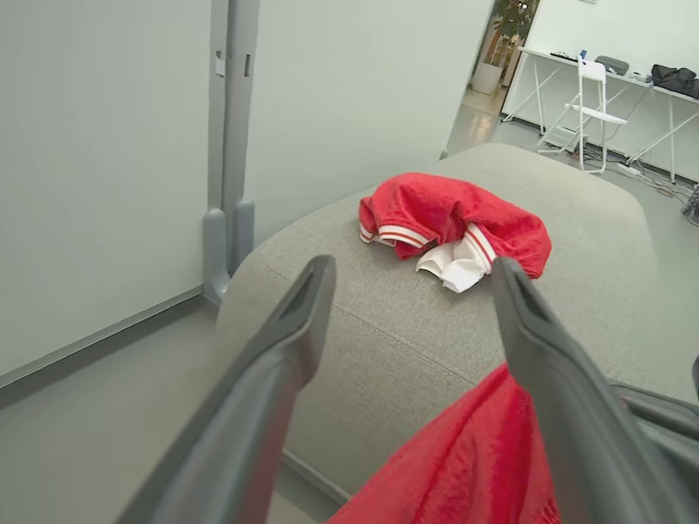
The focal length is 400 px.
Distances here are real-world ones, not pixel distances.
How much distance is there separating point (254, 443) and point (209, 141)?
665 millimetres

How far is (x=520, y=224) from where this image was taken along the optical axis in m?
0.422

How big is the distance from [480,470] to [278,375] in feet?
0.356

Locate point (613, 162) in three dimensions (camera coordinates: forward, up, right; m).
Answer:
(3.180, 0.892, 2.359)

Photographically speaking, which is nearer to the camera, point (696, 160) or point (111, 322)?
point (111, 322)

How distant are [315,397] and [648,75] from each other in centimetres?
399.0

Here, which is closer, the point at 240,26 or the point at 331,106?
the point at 240,26

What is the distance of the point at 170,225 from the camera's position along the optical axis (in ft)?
2.214

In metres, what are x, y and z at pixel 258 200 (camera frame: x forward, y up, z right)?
(0.811, 0.125, -0.178)

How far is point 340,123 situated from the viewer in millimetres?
898

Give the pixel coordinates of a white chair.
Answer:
(595, 107)

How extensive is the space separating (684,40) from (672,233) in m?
2.001

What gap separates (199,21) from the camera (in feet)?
1.800

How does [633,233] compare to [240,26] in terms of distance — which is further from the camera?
[633,233]

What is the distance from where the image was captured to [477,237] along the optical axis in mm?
418

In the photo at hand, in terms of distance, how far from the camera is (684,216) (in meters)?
2.236

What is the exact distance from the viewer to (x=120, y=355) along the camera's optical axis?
0.713 metres

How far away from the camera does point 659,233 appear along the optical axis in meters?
1.902
